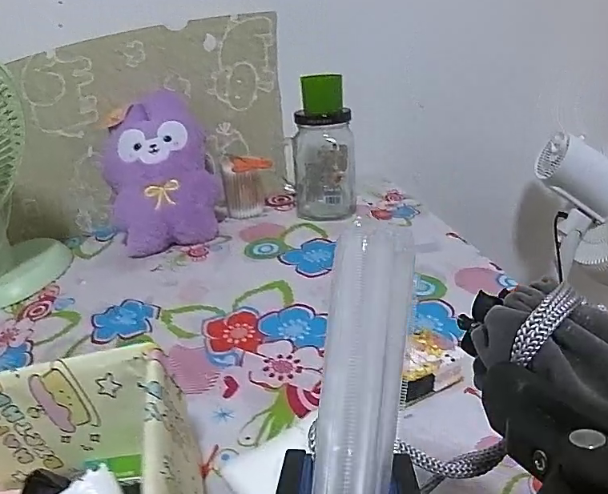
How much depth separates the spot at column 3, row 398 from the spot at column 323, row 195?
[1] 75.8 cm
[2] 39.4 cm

[2]

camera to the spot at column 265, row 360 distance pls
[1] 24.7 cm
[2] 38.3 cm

[2]

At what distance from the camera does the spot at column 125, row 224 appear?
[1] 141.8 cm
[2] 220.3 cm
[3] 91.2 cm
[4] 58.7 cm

[4]

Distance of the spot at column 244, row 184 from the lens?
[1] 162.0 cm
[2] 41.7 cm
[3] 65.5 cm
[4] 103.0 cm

[3]

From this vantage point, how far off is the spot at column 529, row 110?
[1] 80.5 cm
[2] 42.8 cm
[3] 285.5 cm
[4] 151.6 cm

[1]

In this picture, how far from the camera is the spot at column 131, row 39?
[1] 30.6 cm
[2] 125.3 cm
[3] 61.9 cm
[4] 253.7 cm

[3]

